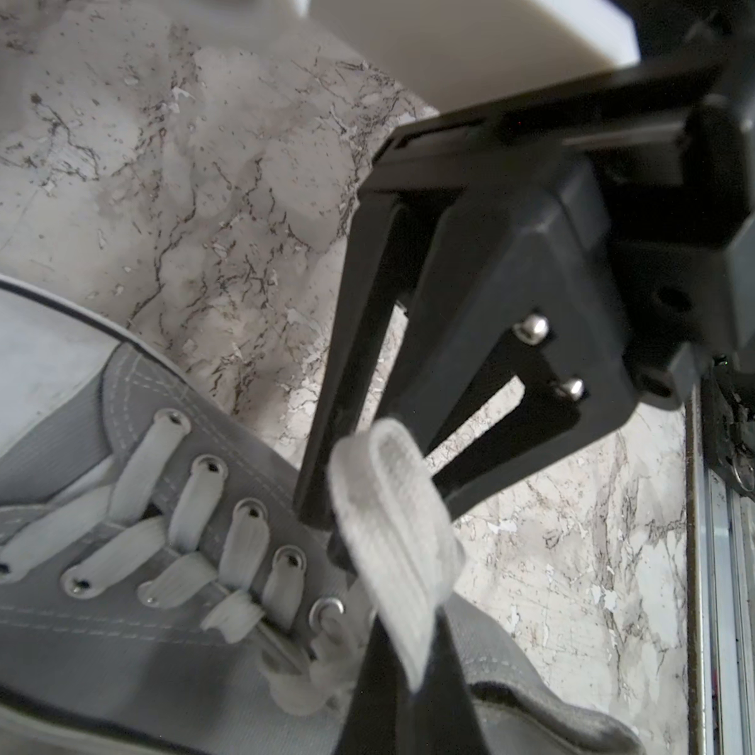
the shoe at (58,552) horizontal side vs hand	left
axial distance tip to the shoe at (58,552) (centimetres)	0.9
